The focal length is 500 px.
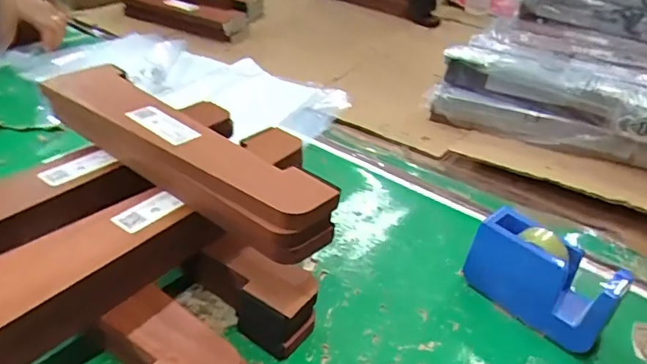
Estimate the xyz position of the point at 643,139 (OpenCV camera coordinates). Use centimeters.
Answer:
(43.4, -5.7, 67.8)

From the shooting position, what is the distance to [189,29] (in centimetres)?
102.4

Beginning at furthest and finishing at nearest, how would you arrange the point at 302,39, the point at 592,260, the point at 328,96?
the point at 302,39 → the point at 328,96 → the point at 592,260

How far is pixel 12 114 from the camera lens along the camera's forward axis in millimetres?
731

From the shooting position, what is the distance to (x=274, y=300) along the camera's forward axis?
419mm

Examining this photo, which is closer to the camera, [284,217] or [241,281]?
[284,217]

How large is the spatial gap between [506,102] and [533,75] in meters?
0.053

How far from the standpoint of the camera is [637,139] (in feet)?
2.226

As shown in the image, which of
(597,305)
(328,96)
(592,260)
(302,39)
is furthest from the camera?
(302,39)

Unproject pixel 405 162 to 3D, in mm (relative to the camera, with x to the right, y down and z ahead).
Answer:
(113, -27, 687)

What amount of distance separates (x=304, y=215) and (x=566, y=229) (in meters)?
0.387

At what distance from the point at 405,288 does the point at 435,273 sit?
1.67 inches

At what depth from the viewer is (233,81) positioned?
87.1 centimetres

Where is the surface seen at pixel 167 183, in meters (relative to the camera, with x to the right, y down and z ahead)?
(-0.139, 0.002, 0.446)

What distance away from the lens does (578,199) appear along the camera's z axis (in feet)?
2.022

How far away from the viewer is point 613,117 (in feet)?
2.218

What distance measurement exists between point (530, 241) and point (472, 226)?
4.95 inches

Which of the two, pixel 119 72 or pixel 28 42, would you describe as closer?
pixel 119 72

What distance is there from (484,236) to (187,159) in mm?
284

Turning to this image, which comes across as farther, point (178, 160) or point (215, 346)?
point (178, 160)

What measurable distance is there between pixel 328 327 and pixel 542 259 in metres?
0.200

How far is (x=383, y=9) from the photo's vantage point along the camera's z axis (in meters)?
1.244

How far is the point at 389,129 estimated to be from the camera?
0.765 metres
